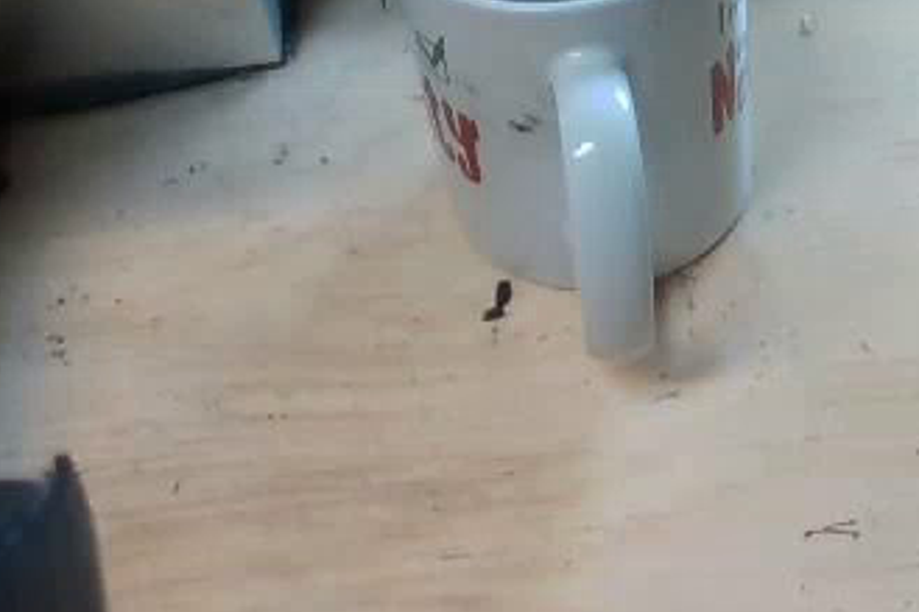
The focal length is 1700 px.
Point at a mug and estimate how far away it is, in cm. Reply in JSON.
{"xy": [574, 26], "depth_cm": 36.4}
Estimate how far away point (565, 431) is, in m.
0.407
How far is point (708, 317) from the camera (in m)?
0.429
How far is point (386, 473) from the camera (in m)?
0.403
